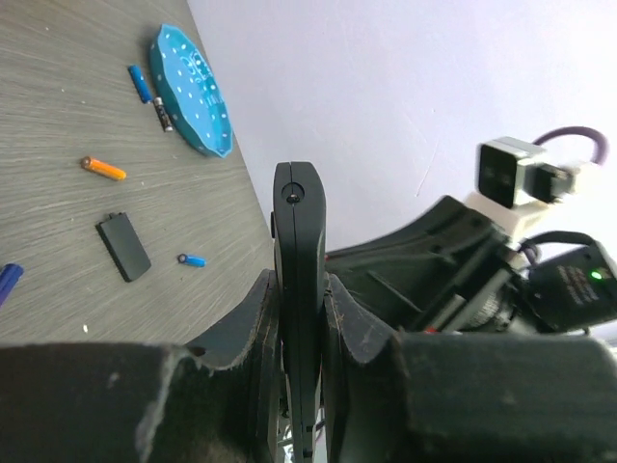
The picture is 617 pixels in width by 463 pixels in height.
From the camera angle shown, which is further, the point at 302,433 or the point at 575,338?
the point at 302,433

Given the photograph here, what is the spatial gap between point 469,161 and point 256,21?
49.9cm

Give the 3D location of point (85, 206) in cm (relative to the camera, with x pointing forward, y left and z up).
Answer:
(30.3, 18.1, 2.2)

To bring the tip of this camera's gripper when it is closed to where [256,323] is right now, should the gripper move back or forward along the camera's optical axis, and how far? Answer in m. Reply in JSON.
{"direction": "back", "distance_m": 0.059}

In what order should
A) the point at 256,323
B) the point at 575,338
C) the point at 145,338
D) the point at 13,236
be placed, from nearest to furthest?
1. the point at 575,338
2. the point at 256,323
3. the point at 13,236
4. the point at 145,338

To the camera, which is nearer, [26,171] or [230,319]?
[230,319]

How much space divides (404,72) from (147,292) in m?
0.620

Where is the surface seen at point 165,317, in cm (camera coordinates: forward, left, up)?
(36.1, 13.8, -8.0)

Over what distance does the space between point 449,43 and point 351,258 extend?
640 mm

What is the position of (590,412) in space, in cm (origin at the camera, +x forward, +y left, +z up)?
(3.1, -2.3, -1.5)

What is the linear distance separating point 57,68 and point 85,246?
0.160 metres

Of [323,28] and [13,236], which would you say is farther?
[323,28]

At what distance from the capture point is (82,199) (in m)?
0.303

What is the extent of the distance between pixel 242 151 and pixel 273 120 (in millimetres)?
91

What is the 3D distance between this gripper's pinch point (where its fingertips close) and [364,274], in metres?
0.100

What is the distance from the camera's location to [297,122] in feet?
2.490

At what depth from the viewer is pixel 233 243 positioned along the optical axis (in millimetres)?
577

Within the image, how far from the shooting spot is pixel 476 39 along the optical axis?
0.698 meters

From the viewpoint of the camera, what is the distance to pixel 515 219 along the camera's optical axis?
0.256 metres

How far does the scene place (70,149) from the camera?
0.307m

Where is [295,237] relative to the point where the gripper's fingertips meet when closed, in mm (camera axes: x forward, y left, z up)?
(-59, 0, 17)

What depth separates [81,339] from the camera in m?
0.262

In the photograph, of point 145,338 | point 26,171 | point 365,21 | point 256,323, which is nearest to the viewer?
point 256,323

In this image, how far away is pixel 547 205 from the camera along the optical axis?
0.837 ft

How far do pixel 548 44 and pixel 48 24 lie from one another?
77.3 centimetres

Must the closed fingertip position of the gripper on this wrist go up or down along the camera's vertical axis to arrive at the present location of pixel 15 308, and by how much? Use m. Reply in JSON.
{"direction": "down", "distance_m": 0.027}

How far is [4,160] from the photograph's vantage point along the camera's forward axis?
0.246 m
